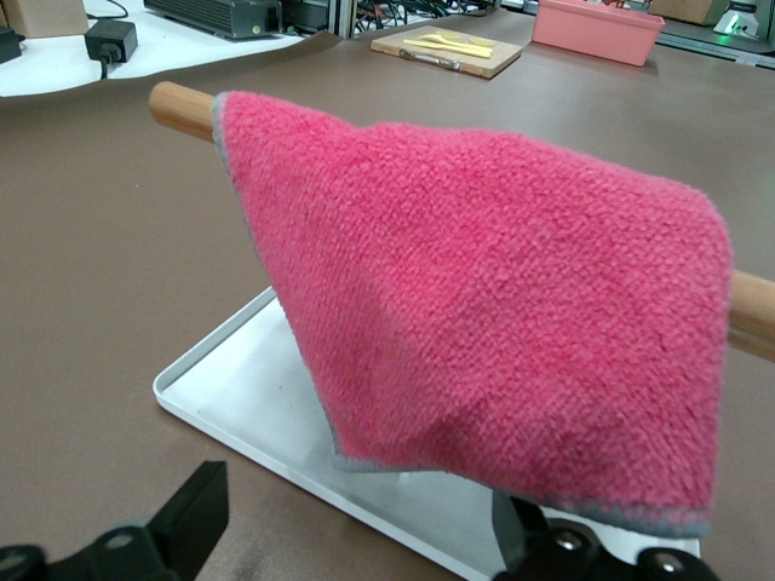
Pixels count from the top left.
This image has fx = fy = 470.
Q1. to reach the cloth near (x=504, y=301) the gripper should move how much each direction in its frame
Answer in centimeters.
A1. 3.6 right, then 6.5 up, then 5.0 back

Q2. tool tip to the white tray near (x=240, y=386), in tool frame
Answer in centimeters.
A2. 6.4 left, then 1.2 up, then 6.6 forward

